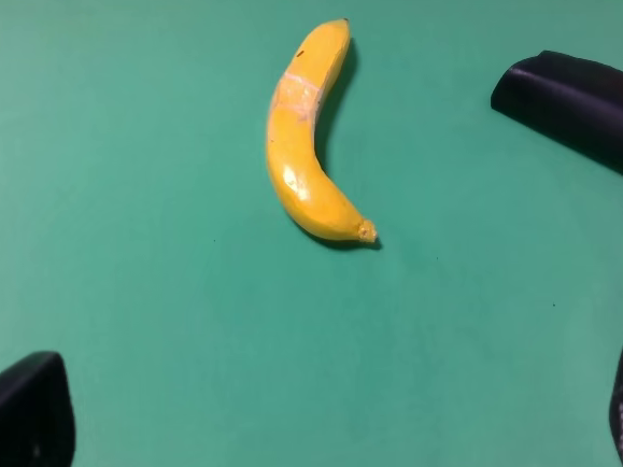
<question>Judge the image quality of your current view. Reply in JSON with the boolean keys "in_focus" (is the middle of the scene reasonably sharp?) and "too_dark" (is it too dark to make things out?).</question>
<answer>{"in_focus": true, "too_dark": false}</answer>
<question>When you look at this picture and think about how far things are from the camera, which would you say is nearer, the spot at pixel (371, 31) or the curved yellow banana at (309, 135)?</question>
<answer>the curved yellow banana at (309, 135)</answer>
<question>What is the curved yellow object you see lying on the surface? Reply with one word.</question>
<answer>Banana</answer>
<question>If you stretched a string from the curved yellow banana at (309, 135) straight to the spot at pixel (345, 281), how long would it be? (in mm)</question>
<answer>99 millimetres</answer>
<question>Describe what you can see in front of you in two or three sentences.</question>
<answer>A curved yellow banana with a glossy surface lies on a plain green surface. A dark, smooth object is partly in view at the upper right, cut off by the edge of the image. Black shapes, probably the tips of your gripper, show at the lower left and right edges.</answer>
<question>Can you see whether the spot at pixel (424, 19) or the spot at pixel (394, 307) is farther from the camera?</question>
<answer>the spot at pixel (424, 19)</answer>
